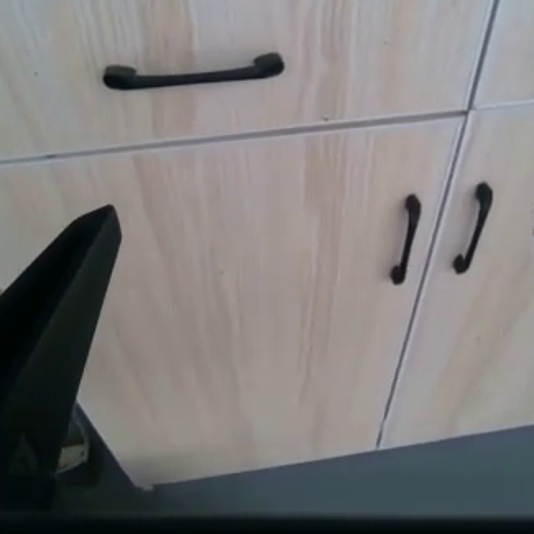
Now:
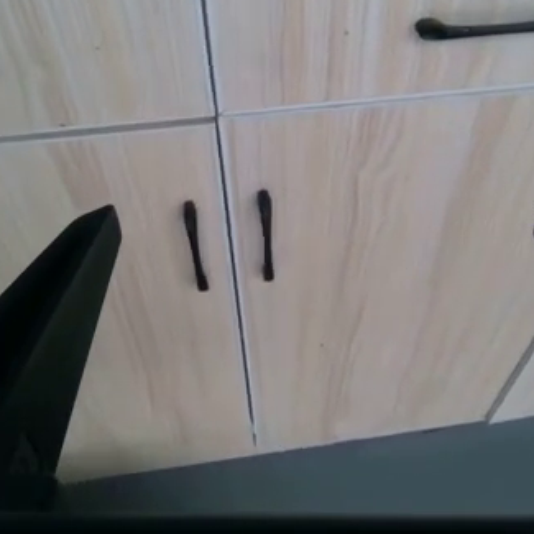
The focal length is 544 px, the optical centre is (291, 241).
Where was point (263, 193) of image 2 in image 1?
[483, 186]
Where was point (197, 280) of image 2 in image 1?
[394, 273]
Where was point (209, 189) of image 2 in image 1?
[435, 183]
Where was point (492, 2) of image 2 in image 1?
out of view
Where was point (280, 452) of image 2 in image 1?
[393, 446]
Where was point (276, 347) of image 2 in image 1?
[434, 338]
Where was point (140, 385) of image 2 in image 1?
[294, 380]
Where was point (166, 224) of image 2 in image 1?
[385, 217]
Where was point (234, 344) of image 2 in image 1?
[398, 335]
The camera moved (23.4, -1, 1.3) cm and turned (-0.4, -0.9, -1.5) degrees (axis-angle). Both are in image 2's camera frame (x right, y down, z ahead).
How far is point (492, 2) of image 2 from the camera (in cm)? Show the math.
Match in image 1: out of view, so can't triangulate
Depth ≈ 41.9 cm
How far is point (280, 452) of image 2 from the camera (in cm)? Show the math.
Match in image 1: (393, 446)
Lens distortion: small
With the camera's turn undone = (393, 446) rotated by (0.4, 0.9, 1.5) degrees = (396, 445)
Parallax in x = 396 − 280 = 116 px
Pixels from centre = 396 − 291 = 105 px
Depth = (focal length × move right − pixels from centre × move ahead) ÷ parallax = (544 × 23.4 − 105 × 1.3) ÷ 116 = (12729.6 − 136.5) ÷ 116 = 12593.1 ÷ 116 = 108.6 cm
